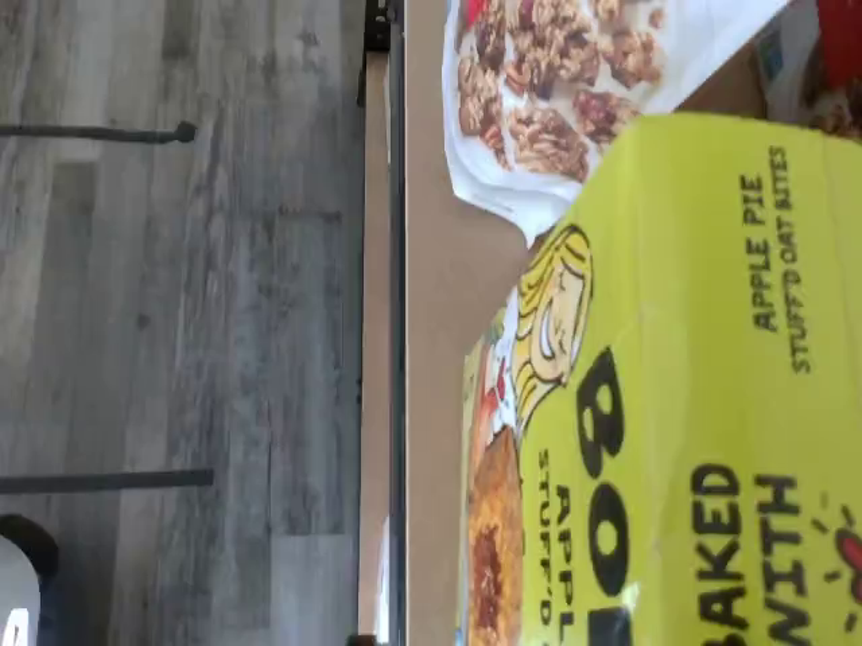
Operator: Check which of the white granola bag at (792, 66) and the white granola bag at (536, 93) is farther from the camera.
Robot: The white granola bag at (792, 66)
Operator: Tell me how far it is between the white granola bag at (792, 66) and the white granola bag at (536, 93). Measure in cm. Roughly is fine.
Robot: Approximately 14 cm
